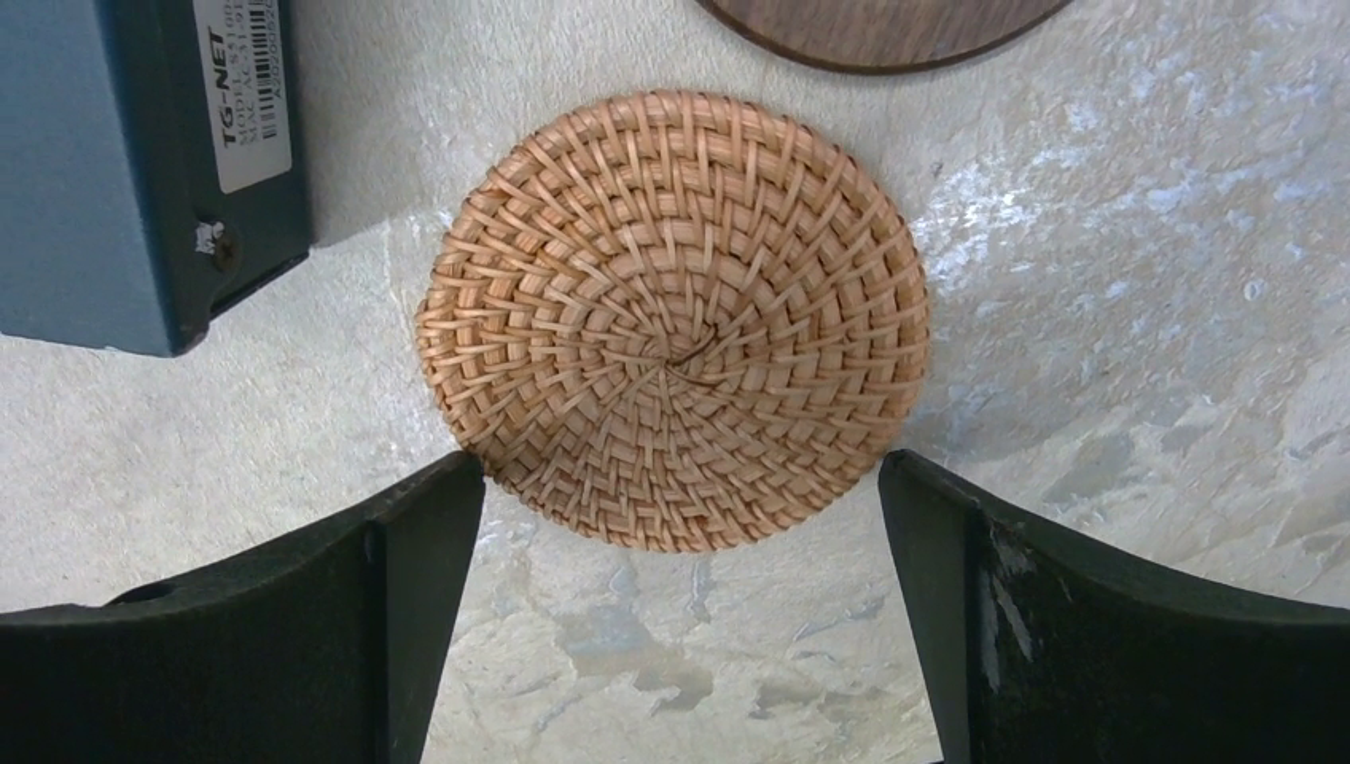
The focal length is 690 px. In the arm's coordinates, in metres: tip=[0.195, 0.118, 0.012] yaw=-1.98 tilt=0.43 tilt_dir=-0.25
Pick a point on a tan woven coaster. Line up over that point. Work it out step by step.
Tan woven coaster: at (672, 317)
Spot straight below the gripper: (680, 463)
Error right in the picture ≈ -0.001 m
Error up in the picture ≈ 0.035 m
Picture right, in the arm's axes = (cos(yaw), sin(yaw)) = (cos(-1.98), sin(-1.98)) = (-0.398, -0.917)
Picture up, in the arm's axes = (-sin(yaw), cos(yaw)) = (0.917, -0.398)
Move = error right × picture right + error up × picture up = -0.001 × (-0.398, -0.917) + 0.035 × (0.917, -0.398) = (0.032, -0.013) m
Goal = tip + move = (0.195, 0.118) + (0.032, -0.013) = (0.227, 0.105) m
Length of the move = √(0.032² + (-0.013)²) = 0.035 m
Lined up before the move (within 0.02 m)? 0.035 ≥ 0.02, so no
